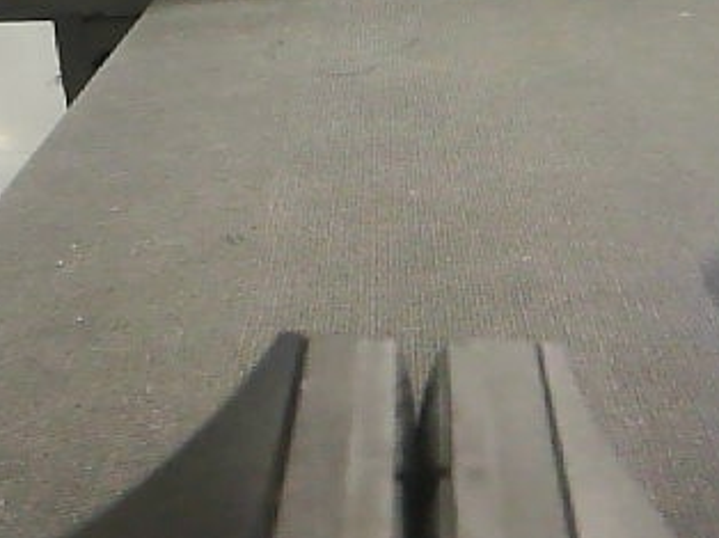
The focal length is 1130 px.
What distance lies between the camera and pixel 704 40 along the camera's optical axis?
753mm

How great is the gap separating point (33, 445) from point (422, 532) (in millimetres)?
314

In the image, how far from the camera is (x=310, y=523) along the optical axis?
0.08 meters

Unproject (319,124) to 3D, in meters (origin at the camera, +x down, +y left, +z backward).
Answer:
(-0.084, 0.023, -0.650)

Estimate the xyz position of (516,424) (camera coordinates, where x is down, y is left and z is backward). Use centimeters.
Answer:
(1.3, -1.4, -9.9)

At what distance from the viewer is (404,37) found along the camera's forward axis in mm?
795

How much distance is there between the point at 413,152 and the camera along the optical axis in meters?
0.60

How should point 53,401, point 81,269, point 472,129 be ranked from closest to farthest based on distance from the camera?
point 53,401 → point 81,269 → point 472,129

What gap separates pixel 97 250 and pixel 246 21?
15.44 inches

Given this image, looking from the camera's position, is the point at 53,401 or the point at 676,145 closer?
the point at 53,401

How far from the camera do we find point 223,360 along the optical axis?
418mm

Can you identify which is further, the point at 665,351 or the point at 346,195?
the point at 346,195

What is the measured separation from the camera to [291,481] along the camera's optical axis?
8.9 centimetres

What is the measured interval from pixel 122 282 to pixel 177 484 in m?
0.40

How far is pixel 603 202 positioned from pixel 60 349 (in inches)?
9.97

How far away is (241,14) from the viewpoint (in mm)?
874

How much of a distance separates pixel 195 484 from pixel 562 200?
1.516 ft

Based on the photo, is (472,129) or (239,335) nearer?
(239,335)

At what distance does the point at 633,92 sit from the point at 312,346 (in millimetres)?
590

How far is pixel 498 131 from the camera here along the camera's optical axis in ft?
2.04

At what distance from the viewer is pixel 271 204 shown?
0.55 meters

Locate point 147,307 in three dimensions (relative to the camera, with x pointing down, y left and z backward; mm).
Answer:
(15, 85, -459)

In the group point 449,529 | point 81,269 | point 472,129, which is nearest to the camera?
point 449,529
